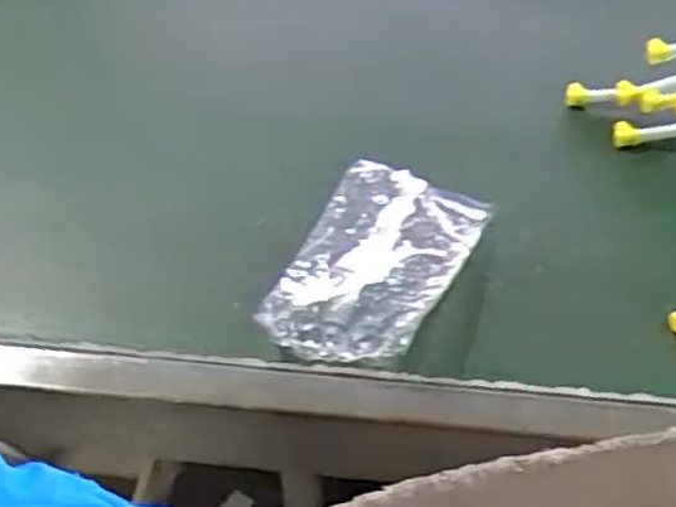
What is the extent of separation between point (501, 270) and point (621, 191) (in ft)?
0.788

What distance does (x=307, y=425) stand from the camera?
2.451ft

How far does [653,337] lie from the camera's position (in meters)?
0.823

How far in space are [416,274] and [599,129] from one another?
411 millimetres

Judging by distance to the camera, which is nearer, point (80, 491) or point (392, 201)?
point (80, 491)

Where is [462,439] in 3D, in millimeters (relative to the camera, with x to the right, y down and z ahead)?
(114, 170, 739)

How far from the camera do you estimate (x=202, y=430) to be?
78.9 centimetres

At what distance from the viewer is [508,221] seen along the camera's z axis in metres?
0.969

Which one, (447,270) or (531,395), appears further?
(447,270)

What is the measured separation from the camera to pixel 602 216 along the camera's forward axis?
987 millimetres

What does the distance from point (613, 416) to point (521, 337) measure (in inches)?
4.88

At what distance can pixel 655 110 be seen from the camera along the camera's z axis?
1.056 m

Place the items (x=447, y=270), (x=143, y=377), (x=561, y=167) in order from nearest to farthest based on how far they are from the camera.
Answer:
(x=143, y=377)
(x=447, y=270)
(x=561, y=167)

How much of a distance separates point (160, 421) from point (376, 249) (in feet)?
0.903

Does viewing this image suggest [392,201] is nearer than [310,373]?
No

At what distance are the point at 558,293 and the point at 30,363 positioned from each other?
542 mm

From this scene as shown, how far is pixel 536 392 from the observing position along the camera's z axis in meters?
0.766

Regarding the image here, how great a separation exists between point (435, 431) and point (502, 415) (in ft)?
0.211

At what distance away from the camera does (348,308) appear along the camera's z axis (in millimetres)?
791

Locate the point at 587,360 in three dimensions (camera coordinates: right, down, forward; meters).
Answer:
(0.246, 0.105, 0.796)

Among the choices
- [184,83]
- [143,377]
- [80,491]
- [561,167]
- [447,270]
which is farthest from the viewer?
[184,83]

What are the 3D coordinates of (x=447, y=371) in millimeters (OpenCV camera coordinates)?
(105, 113, 776)

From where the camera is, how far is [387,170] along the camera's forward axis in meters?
0.934
